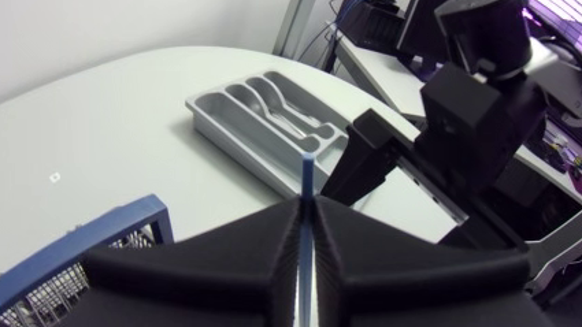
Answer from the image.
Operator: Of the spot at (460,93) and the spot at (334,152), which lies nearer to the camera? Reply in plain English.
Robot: The spot at (460,93).
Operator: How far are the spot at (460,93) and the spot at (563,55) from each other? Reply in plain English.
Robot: Close to 113 millimeters.
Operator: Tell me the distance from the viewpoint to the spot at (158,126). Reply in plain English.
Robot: 548 millimeters or so.
